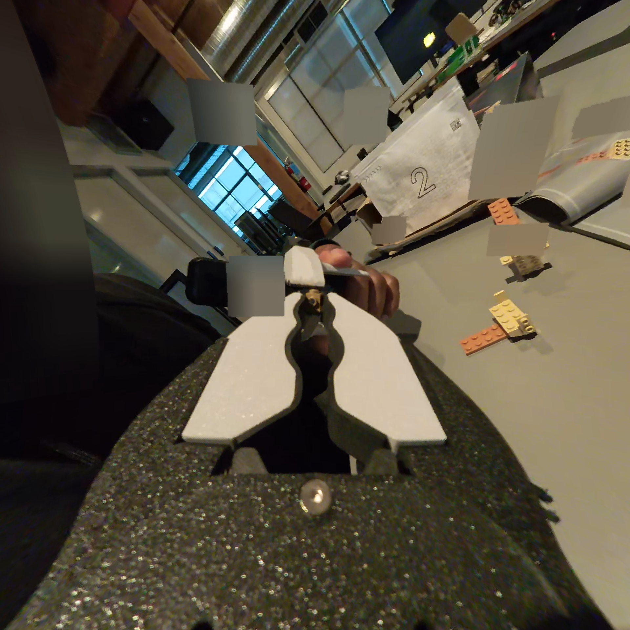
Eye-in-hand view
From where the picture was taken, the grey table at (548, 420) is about 15.2 cm away.
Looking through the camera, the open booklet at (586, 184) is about 21.4 cm away.
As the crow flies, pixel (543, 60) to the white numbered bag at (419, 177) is 56.1 cm.
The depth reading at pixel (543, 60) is 59.8 cm.
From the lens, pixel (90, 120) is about 294.8 cm away.
